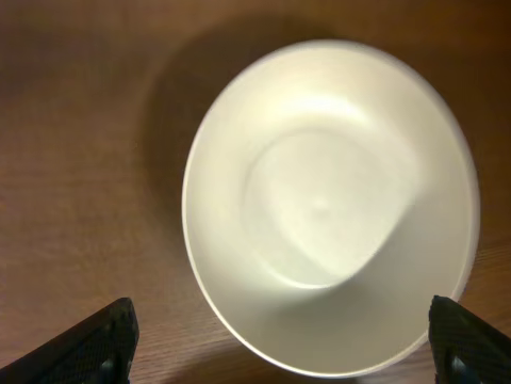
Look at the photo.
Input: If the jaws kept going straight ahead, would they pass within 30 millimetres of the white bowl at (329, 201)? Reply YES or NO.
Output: NO.
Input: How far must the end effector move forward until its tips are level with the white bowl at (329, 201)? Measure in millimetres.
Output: 162
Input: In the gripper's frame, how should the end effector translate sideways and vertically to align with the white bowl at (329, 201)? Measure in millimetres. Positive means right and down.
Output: (39, 43)
